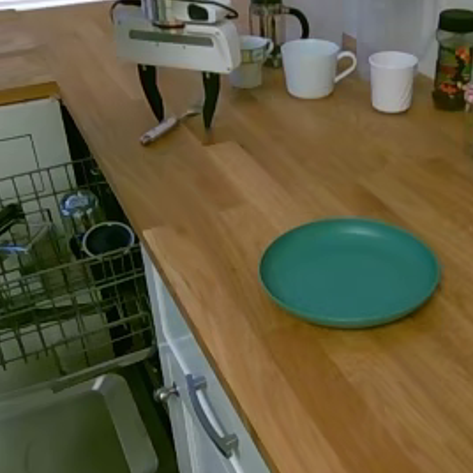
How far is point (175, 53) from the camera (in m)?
1.035
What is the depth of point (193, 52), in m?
1.024
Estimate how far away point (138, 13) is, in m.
1.025
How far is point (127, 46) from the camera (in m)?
1.053
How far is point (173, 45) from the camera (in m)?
1.028
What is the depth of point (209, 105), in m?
1.074
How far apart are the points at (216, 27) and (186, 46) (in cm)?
6.7
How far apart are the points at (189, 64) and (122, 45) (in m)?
0.115
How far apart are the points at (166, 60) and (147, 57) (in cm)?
3.3
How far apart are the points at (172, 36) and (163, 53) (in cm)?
3.3
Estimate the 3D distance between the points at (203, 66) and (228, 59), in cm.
4.6
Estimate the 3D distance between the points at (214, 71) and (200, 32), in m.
0.063
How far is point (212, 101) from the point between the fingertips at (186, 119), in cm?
6.6
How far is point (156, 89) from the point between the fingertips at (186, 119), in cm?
6.6
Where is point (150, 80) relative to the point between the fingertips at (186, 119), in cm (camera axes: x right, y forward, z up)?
-4.9, -3.3, 5.6
